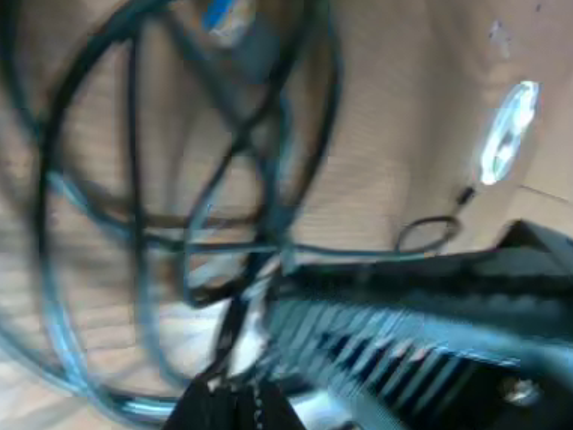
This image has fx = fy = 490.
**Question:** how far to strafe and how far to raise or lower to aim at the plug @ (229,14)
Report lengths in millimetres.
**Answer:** left 1 millimeter, up 67 millimeters

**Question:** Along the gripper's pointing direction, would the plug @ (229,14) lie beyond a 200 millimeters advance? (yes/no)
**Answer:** no

